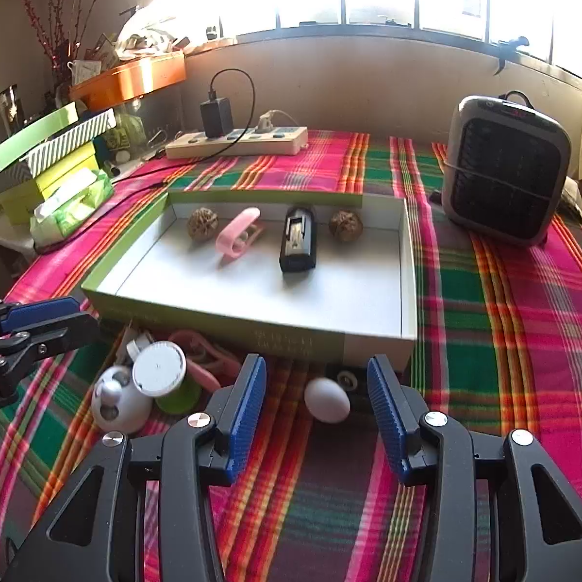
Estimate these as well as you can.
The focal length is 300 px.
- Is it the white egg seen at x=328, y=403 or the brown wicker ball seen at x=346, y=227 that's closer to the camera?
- the white egg
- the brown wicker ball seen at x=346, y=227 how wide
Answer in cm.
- 2.8 centimetres
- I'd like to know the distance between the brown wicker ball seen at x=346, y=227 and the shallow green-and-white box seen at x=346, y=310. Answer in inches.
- 2.9 inches
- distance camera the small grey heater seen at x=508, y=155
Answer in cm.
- 19.6 centimetres
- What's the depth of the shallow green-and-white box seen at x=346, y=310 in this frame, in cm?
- 20.4 centimetres
